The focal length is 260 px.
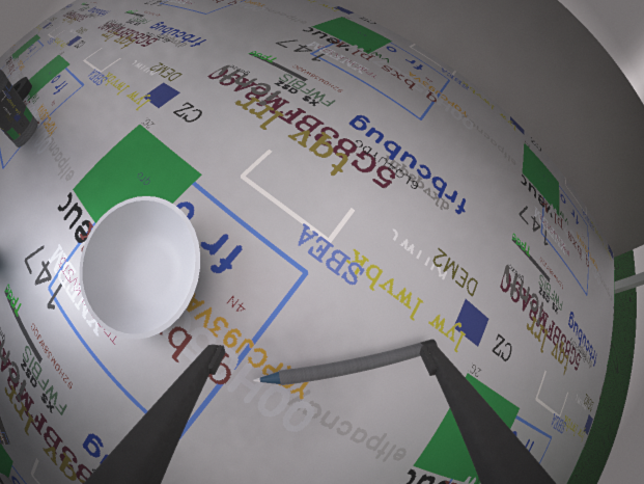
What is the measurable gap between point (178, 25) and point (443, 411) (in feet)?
1.80

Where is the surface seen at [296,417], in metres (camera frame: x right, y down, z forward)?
(-0.016, 0.112, 0.142)

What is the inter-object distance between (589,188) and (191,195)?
1.987ft

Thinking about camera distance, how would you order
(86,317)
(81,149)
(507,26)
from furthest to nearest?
(507,26) > (81,149) > (86,317)

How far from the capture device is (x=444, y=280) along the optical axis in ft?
0.64

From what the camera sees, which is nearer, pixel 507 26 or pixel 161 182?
pixel 161 182

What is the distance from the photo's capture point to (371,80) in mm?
262

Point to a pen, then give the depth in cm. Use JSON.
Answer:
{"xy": [344, 366], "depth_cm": 15.0}

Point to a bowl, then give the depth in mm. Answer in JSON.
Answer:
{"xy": [139, 267], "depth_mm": 147}

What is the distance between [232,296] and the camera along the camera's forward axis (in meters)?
0.16

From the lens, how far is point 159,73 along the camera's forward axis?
0.689 ft

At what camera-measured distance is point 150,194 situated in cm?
16.8

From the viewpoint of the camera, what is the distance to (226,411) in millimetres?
134

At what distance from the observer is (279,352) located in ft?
0.51

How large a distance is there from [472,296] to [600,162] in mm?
395

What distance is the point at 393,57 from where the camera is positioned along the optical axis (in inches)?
11.68

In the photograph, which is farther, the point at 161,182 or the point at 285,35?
the point at 285,35

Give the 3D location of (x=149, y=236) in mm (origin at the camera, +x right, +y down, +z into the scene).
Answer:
(-119, -4, 154)

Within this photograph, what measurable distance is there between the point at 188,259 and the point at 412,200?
179 millimetres
